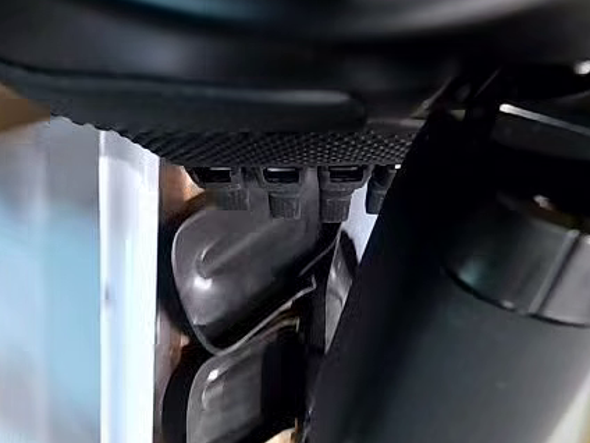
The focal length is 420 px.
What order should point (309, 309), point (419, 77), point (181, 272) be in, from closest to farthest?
point (419, 77) < point (181, 272) < point (309, 309)

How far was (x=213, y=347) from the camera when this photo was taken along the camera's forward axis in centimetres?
40.7

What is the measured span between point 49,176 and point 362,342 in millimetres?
335

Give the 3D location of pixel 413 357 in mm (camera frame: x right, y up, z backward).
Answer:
(18, -20, -61)

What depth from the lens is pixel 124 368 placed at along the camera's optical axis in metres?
0.284

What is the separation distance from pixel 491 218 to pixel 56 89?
0.207ft

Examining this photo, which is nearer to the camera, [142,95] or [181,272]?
[142,95]

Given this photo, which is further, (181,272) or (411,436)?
(181,272)

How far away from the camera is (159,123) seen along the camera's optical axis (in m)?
0.072

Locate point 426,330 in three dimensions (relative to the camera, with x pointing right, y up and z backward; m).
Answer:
(0.019, -0.016, -0.059)

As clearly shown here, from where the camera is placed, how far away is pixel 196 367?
1.339 feet

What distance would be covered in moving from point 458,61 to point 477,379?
0.143 feet

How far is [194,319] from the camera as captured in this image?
0.401 m

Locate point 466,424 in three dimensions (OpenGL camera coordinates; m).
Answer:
(0.026, -0.031, -0.061)

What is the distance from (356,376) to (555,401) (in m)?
0.030

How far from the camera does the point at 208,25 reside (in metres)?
0.053

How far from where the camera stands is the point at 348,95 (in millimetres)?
58

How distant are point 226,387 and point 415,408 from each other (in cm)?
43.1

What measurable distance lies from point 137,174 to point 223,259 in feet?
0.550

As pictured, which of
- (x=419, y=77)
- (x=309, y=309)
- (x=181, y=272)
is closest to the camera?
(x=419, y=77)

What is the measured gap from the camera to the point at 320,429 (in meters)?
0.078

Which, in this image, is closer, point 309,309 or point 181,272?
point 181,272

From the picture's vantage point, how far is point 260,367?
493mm
